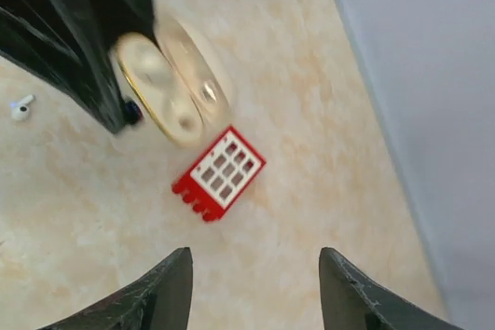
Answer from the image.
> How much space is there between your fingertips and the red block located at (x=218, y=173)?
12.5 inches
